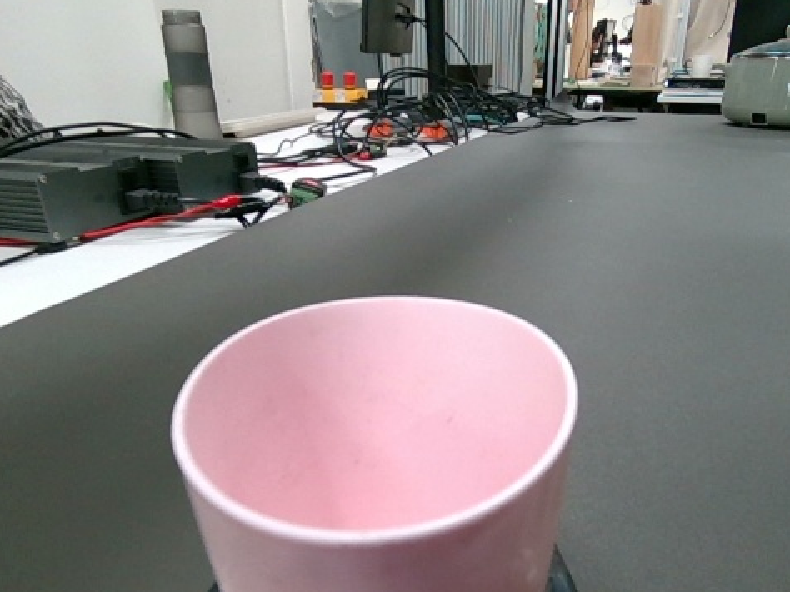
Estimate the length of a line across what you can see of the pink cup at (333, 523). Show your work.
Actual span ≈ 5.5 cm
Edges: (199, 523), (555, 523)
Span in the image = 555 - 199 = 356 px
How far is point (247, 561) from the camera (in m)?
0.09
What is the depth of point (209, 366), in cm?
11.8
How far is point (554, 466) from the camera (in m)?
0.10
